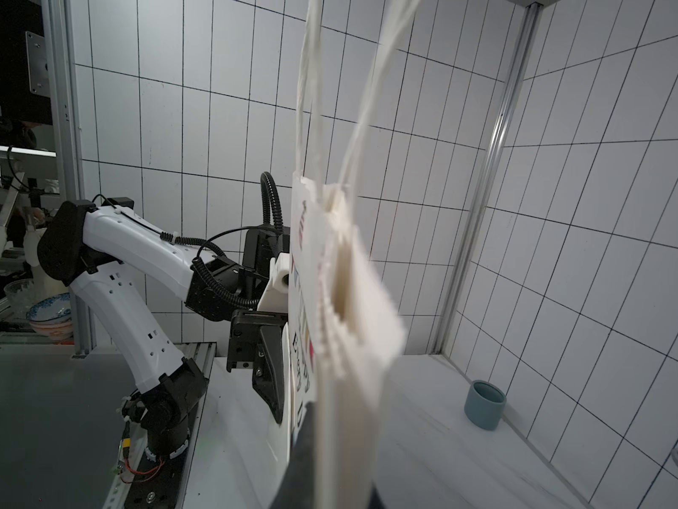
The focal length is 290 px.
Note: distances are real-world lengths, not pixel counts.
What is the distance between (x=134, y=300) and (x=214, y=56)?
0.474 metres

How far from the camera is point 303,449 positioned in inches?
2.78

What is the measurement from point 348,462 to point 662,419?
69.6 centimetres

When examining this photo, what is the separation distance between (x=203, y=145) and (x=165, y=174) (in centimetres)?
10.2

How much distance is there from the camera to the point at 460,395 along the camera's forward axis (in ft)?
2.499

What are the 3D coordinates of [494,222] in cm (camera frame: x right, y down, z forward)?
(42.9, -8.4, 81.1)

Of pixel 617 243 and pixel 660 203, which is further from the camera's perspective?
pixel 617 243

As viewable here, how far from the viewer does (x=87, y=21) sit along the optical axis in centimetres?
50.2

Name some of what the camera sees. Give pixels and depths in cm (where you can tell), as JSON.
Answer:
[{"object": "grey cup", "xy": [484, 404], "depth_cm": 65.1}, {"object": "bag", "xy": [348, 308]}]

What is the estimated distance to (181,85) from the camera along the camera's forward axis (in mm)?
571

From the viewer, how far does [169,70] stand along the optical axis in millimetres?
558

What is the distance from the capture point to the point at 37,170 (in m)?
0.641

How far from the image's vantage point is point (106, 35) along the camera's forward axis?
0.515 meters

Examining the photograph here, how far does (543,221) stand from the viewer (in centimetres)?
68.4

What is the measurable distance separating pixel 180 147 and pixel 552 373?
0.930 meters

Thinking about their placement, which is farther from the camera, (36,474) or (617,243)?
(617,243)

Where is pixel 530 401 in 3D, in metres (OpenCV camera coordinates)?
(0.442, 0.319, 0.683)

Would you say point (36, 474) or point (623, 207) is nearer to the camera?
point (36, 474)
